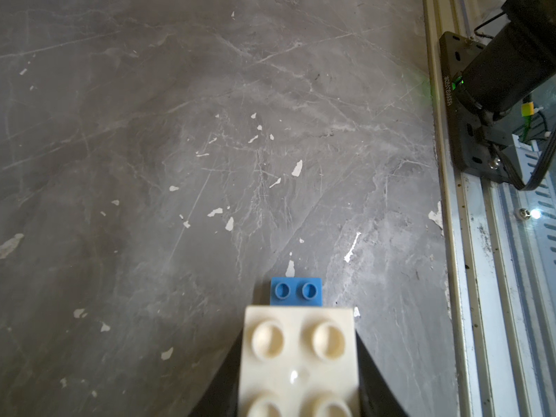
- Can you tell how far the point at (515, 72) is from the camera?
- About 19.6 cm.
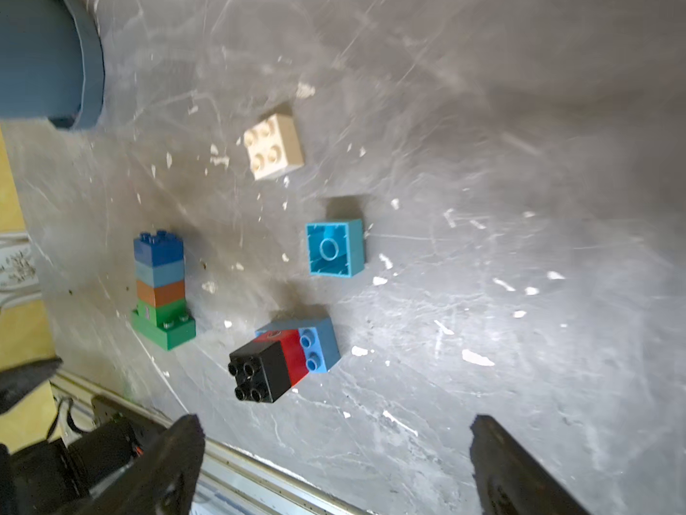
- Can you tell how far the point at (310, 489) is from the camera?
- About 29.5 cm.
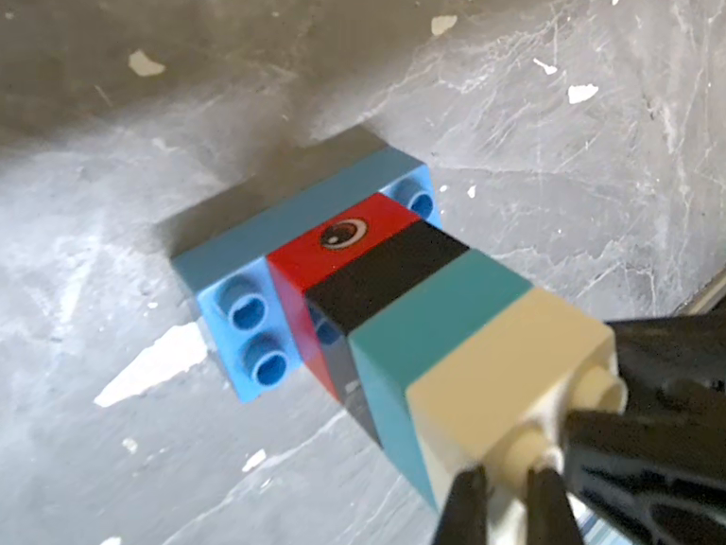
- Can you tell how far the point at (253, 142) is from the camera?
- About 16.1 cm.
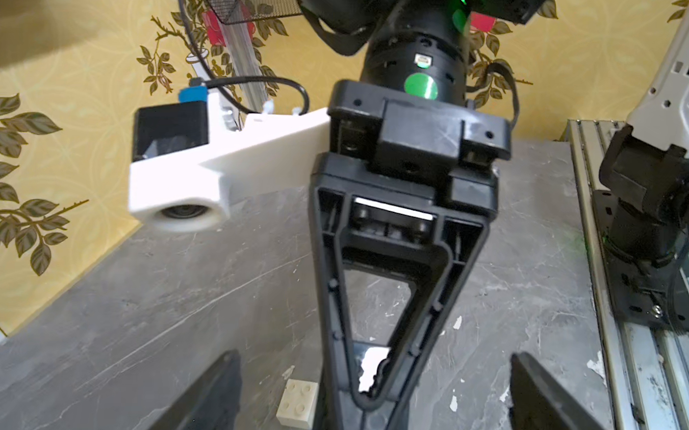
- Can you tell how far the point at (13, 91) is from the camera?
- About 49.9 cm.
